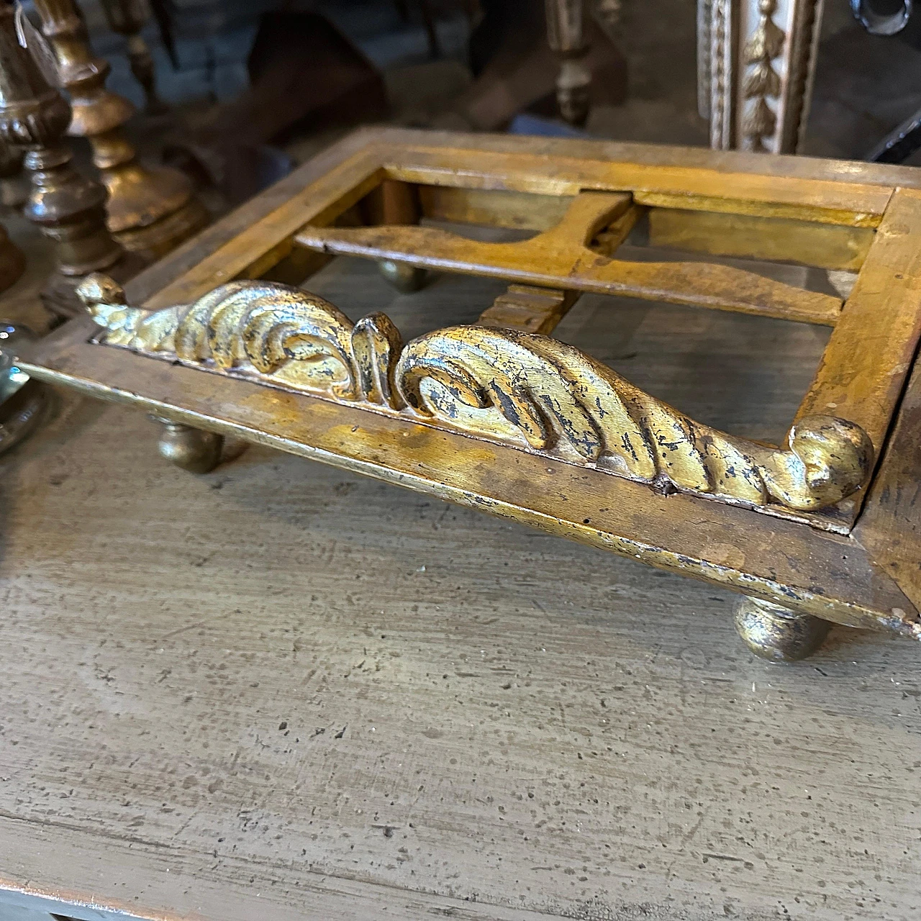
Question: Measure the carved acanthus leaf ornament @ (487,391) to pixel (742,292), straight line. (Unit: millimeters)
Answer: About 118 mm

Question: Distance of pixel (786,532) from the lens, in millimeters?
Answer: About 427 mm

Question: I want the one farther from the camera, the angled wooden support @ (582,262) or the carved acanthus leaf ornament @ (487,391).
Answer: The angled wooden support

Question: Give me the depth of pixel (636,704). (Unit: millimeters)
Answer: About 480 mm

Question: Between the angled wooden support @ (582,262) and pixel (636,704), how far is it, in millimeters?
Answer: About 187 mm

